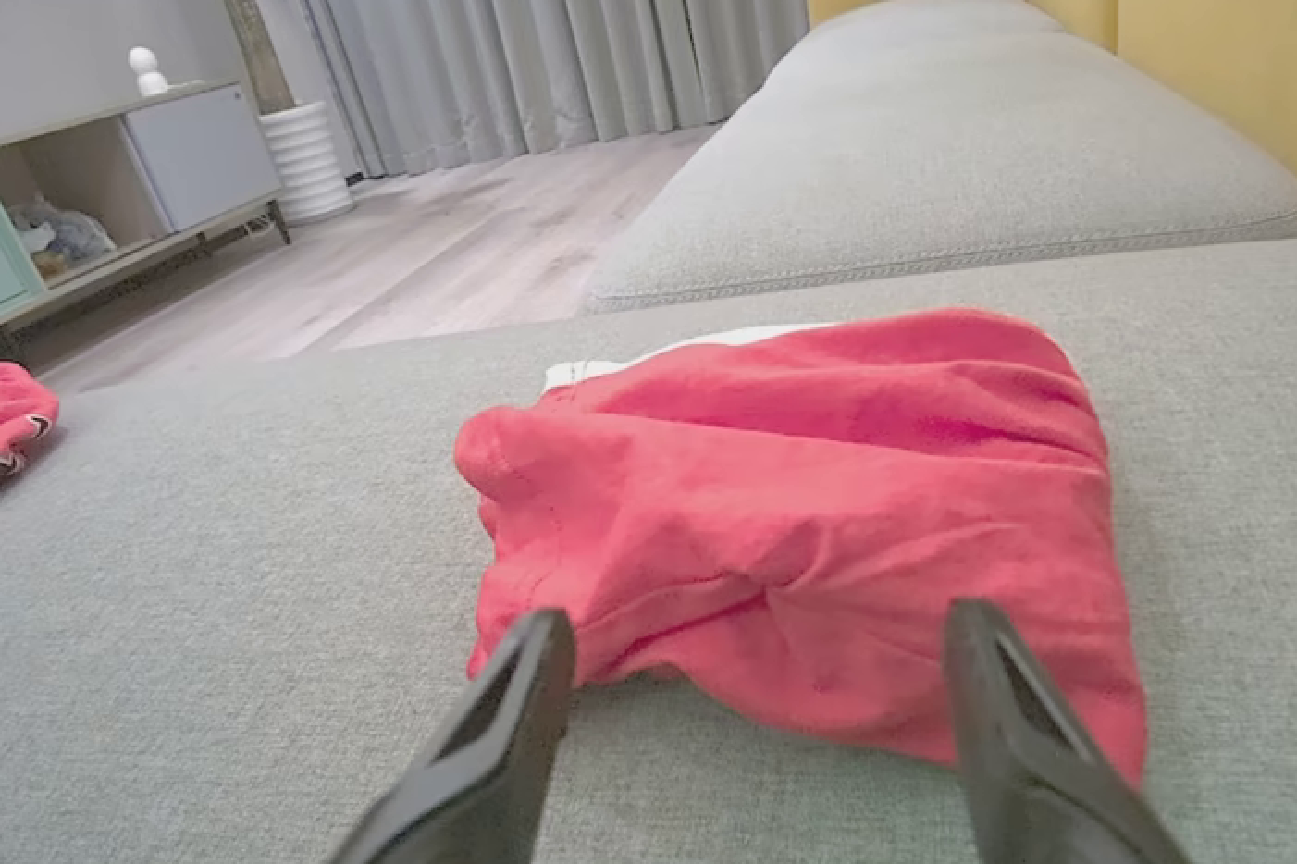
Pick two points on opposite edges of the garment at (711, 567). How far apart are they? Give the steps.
Real size ≈ 14.5 cm
Endpoints: (481, 584), (1110, 539)
Size in the image = √((1110 - 481)² + (584 - 539)²) = 631 px
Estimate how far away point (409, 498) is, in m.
0.327
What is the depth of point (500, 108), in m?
3.710
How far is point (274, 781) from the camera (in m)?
0.231
